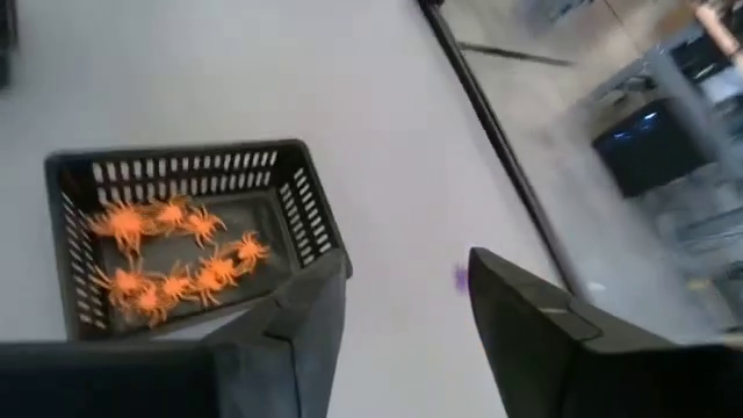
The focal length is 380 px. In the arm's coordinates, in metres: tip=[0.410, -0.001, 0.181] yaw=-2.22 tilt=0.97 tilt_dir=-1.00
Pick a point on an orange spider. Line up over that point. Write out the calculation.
Orange spider: at (202, 222)
Going straight down, the gripper lands at: (264, 358)
Gap right in the picture ≈ -0.058 m
Gap up in the picture ≈ 0.084 m
Picture right, in the arm's axes = (cos(yaw), sin(yaw)) = (cos(-2.22), sin(-2.22)) = (-0.605, -0.797)
Picture up, in the arm's axes = (-sin(yaw), cos(yaw)) = (0.797, -0.605)
Move = gap right × picture right + gap up × picture up = -0.058 × (-0.605, -0.797) + 0.084 × (0.797, -0.605) = (0.102, -0.005) m
New position = tip + move = (0.410, -0.001) + (0.102, -0.005) = (0.512, -0.006) m
Length of the move = √(0.102² + (-0.005)²) = 0.102 m
Already lined up (within 0.02 m)? 0.102 ≥ 0.02, so no
